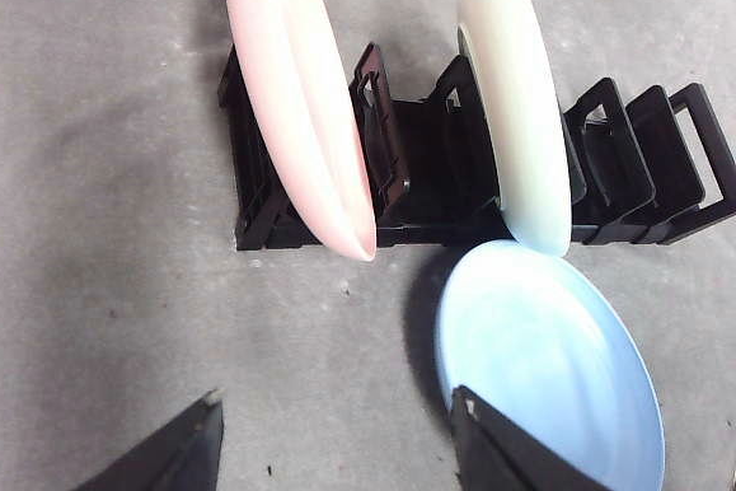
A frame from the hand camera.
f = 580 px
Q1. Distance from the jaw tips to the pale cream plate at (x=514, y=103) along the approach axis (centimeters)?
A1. 19.8 cm

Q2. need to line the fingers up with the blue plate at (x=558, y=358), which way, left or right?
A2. right

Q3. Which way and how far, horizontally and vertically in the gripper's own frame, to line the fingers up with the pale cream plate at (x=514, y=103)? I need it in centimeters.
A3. 8.7 cm right, 4.6 cm up

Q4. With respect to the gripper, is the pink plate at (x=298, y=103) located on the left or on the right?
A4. left

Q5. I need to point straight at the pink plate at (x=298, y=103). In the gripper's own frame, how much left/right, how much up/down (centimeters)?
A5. 1.8 cm left, 5.1 cm up

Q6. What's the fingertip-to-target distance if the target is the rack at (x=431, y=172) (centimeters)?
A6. 32.4 cm

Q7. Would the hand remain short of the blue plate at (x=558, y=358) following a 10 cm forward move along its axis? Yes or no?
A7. yes

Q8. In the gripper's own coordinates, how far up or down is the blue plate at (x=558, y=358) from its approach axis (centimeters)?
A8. 14.2 cm down

